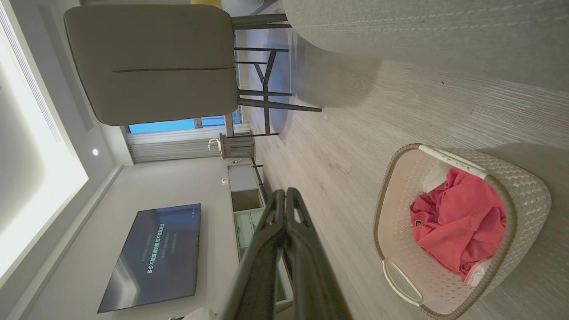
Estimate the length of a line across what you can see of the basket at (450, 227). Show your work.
Real size: about 30.8 cm
Edge pixels: (414, 304), (485, 154)
Size in the image = sqrt((485 - 414)^2 + (304 - 154)^2) = 166 px
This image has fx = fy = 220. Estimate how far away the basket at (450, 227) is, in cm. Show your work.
Depth = focal length * real size / size in the image = 220 * 30.8 / 166 = 40.8 cm
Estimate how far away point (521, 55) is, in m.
0.13
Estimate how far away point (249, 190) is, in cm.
253.7
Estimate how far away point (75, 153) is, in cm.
284.8
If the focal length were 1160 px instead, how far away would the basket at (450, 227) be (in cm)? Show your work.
Depth = focal length * real size / size in the image = 1160 * 30.8 / 166 = 215.2 cm
